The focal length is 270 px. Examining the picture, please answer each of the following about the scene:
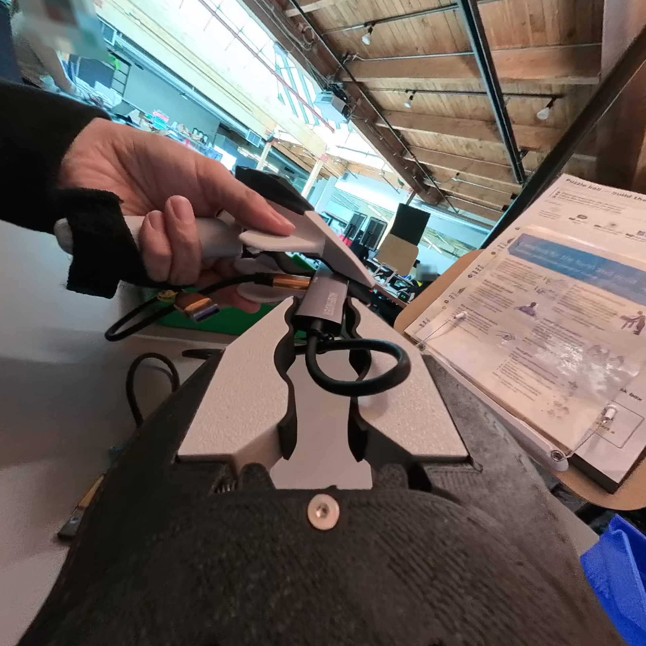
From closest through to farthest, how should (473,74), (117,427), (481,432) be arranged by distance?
(481,432), (117,427), (473,74)

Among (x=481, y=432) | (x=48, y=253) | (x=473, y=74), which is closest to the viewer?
(x=481, y=432)

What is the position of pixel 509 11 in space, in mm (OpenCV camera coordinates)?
(1797, -3002, 2610)

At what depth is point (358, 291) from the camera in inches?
6.49

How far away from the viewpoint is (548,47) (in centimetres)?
271.5

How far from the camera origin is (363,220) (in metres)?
3.122

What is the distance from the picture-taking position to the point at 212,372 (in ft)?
0.278

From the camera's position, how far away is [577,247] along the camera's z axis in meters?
0.417

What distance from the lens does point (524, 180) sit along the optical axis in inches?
174.24

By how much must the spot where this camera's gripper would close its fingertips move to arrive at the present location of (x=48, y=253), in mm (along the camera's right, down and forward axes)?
(-321, -66, 164)

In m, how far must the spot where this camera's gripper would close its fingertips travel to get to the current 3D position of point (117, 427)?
0.172

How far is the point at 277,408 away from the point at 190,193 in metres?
0.152

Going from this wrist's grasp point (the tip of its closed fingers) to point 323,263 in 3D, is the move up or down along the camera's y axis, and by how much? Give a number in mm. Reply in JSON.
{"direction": "up", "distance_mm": 26}

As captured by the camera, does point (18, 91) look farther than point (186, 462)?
Yes

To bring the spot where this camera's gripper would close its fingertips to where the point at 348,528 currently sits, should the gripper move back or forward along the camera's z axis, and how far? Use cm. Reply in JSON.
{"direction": "back", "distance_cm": 10.5}

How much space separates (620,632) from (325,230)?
0.916ft

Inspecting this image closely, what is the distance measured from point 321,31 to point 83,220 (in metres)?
6.421

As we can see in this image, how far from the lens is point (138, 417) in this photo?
19.2cm

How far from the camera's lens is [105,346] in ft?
0.804

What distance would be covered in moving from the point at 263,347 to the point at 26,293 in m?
0.297

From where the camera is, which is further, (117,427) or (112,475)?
(117,427)

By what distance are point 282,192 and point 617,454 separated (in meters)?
0.426

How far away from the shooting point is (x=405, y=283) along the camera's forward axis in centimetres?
267.8

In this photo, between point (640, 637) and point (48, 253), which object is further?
point (48, 253)

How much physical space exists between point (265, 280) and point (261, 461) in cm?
11.5

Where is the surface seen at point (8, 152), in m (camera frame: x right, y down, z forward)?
(-0.155, -0.084, 0.133)

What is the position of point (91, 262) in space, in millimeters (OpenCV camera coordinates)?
(-119, -31, 139)
